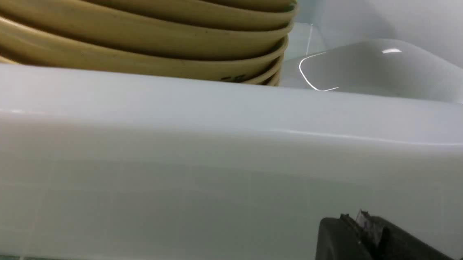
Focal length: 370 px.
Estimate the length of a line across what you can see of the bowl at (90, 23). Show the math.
True size ≈ 12.4 cm
Edge pixels: (9, 17), (275, 44)
Apparent size = √((275 − 9)² + (44 − 17)²) = 267 px
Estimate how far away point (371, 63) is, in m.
0.28
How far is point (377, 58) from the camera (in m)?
0.28
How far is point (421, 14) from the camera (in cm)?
30.9
